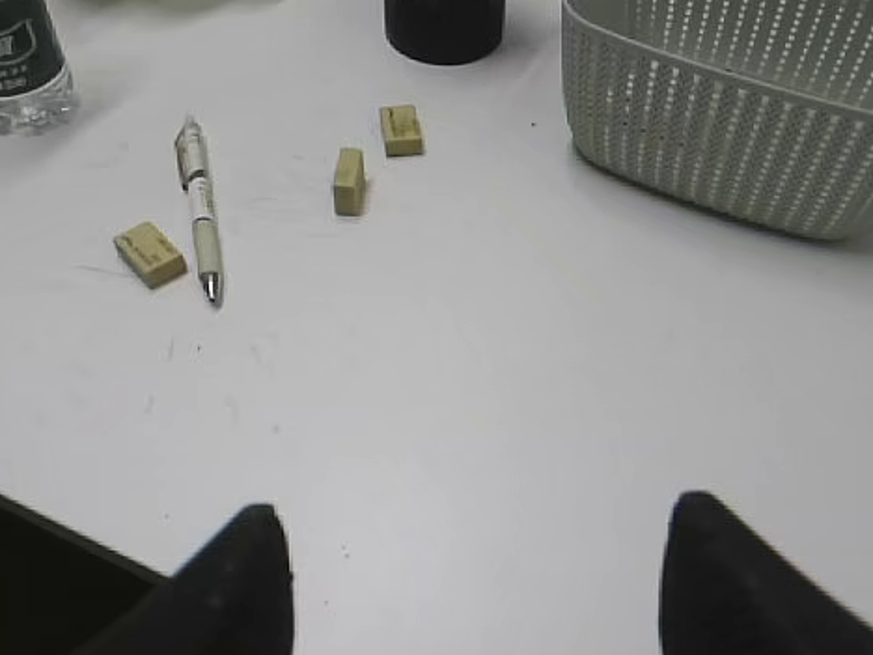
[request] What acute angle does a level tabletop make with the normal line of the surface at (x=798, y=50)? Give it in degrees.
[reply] 8 deg
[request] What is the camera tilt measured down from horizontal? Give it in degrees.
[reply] 49 deg
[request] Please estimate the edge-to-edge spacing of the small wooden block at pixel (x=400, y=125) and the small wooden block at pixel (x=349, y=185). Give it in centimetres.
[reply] 2.7 centimeters
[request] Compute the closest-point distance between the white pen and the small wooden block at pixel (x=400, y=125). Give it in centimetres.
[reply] 9.6 centimeters
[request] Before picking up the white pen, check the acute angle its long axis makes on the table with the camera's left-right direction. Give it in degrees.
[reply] 76 deg
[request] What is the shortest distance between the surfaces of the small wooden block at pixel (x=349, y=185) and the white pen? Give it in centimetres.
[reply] 6.1 centimeters
